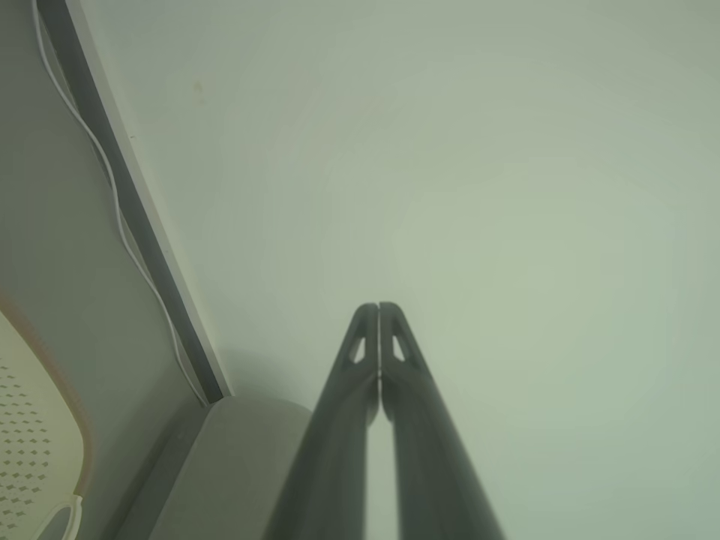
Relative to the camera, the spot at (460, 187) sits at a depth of 63.1 centimetres.
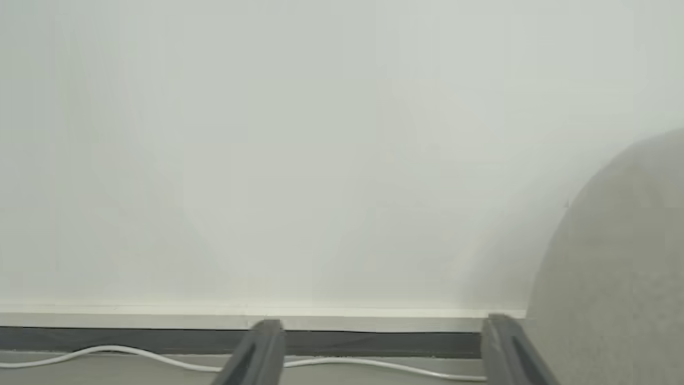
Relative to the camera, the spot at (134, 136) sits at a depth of 51.8 centimetres.
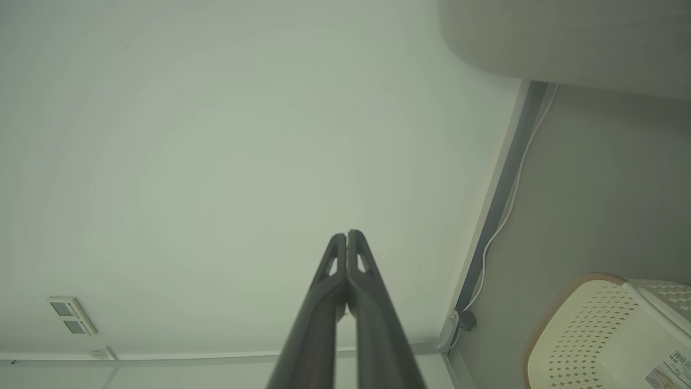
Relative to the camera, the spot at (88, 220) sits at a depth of 68.6 centimetres.
